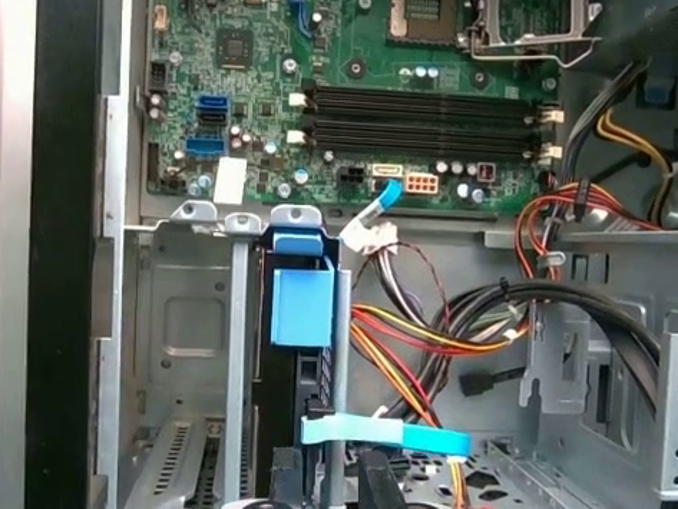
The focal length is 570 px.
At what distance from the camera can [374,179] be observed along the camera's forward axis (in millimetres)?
335

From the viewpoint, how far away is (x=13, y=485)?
1.070 feet

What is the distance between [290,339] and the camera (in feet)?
0.630

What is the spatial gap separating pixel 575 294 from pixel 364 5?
198mm

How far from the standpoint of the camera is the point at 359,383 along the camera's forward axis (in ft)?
1.164

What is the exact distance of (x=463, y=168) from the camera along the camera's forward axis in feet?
1.127

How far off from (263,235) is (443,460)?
0.214 metres

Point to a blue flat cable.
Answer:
[387,436]

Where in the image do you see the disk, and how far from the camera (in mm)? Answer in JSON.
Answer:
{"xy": [283, 396], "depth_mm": 197}

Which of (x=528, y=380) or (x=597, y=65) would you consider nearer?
(x=528, y=380)

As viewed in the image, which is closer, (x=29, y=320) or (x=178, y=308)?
(x=29, y=320)

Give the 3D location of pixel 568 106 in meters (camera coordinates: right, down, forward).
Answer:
(0.143, -0.092, 0.365)

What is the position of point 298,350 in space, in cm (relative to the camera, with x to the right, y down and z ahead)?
(-1.4, 3.3, 19.7)

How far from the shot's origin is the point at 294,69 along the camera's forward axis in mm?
327

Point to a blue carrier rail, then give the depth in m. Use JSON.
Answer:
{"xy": [301, 310], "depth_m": 0.193}

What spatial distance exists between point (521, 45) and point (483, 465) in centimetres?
24.6

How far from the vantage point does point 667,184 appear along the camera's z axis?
0.319m

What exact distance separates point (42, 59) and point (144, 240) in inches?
7.08

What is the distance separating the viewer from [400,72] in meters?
0.338
